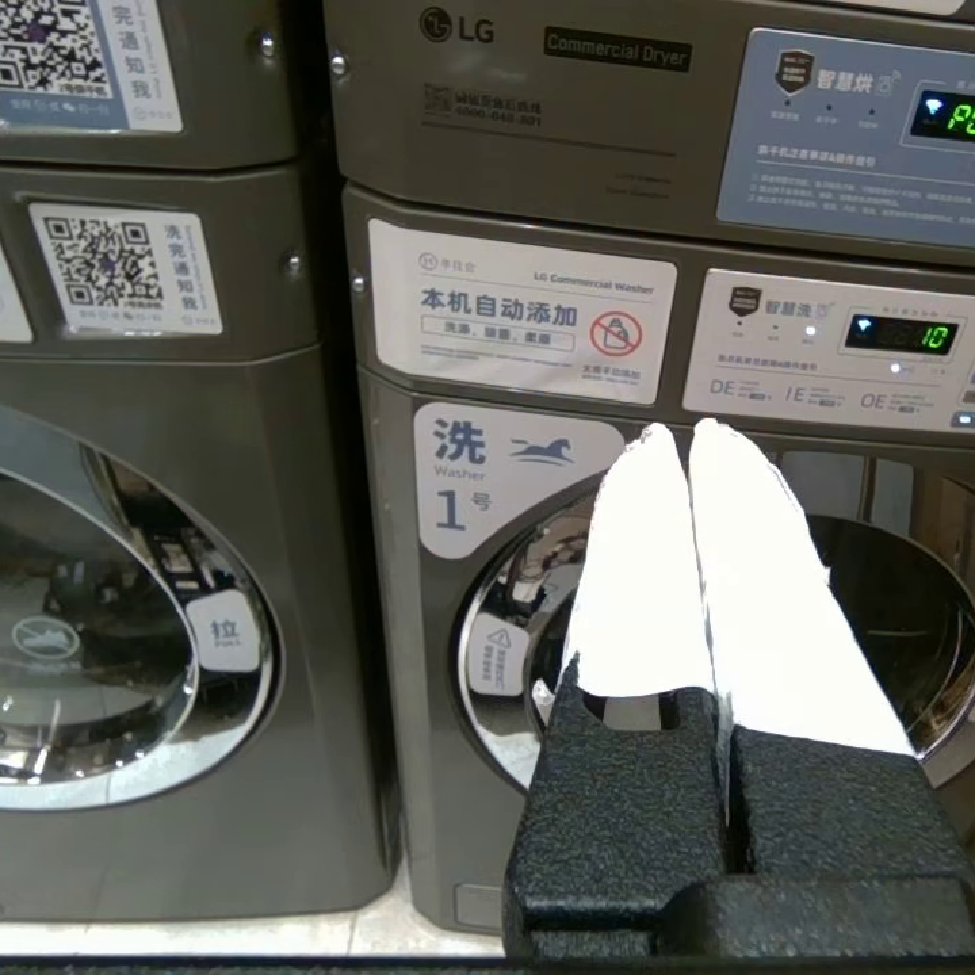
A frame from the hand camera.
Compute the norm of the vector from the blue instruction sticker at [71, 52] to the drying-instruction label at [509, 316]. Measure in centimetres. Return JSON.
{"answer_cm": 27.4}
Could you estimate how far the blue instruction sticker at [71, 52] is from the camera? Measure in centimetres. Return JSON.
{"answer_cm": 47.2}
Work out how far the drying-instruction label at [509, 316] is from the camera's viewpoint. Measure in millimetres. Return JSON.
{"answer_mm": 560}
